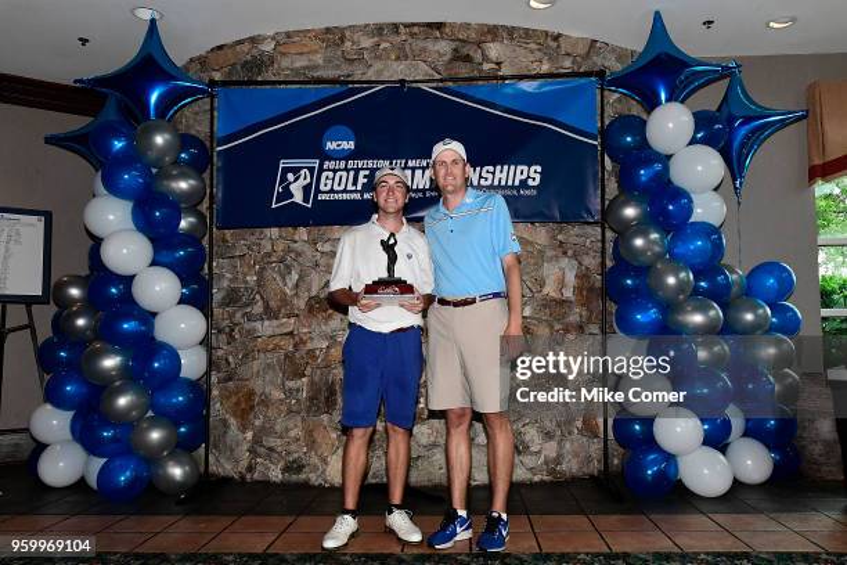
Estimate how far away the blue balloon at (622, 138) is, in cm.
386.9
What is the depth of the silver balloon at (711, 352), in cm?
346.1
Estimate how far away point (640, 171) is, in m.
3.69
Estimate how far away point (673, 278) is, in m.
3.44
